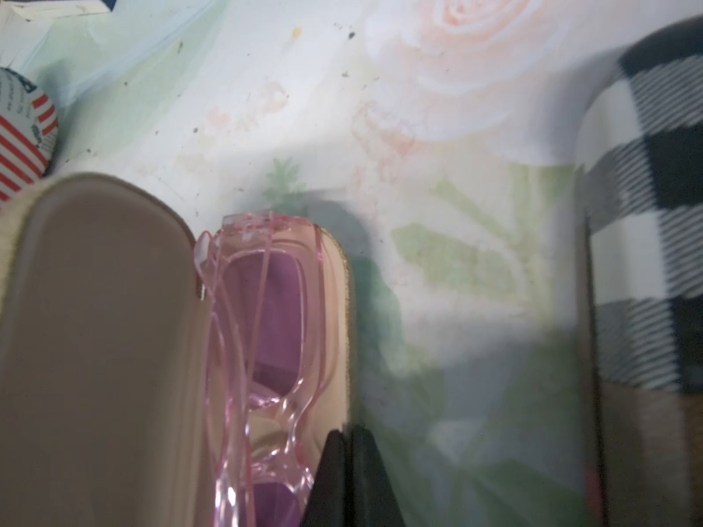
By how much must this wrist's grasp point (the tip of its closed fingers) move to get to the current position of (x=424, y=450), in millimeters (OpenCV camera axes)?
(26, 7, 6)

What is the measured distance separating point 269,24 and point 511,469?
22.0 centimetres

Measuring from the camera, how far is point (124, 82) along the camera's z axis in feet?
0.65

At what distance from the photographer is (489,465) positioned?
0.306 ft

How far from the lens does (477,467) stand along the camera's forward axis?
0.09 meters

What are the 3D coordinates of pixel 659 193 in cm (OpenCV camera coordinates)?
(6.3, -1.3, 6.2)

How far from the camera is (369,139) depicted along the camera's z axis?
0.13 m

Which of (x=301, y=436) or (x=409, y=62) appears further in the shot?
(x=409, y=62)

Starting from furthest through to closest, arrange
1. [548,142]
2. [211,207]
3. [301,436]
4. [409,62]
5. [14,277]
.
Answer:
[211,207]
[409,62]
[548,142]
[301,436]
[14,277]

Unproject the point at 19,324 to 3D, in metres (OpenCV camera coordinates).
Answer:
(-0.072, 0.012, 0.062)

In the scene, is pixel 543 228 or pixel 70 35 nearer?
pixel 543 228

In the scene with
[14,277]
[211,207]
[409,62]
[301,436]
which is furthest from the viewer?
[211,207]

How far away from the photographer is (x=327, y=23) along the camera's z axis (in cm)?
15.3

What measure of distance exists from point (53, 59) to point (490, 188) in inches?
13.42

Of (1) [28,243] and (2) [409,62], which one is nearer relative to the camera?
(1) [28,243]

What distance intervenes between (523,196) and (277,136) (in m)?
0.11

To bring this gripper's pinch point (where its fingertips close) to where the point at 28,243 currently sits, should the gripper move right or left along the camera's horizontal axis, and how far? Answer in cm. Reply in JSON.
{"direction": "left", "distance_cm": 7.0}

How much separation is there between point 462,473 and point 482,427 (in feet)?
0.05

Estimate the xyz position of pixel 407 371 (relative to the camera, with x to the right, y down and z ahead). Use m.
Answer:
(0.020, 0.037, 0.107)

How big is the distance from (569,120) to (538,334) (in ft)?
0.23

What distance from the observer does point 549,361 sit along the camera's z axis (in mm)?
94

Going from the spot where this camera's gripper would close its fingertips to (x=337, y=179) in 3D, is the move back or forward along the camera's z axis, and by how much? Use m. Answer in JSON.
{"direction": "forward", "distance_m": 0.039}

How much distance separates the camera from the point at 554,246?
10.1cm

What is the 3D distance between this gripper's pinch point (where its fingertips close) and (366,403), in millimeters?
17

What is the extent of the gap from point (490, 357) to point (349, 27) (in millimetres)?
153

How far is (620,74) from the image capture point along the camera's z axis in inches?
2.87

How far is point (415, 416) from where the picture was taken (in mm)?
103
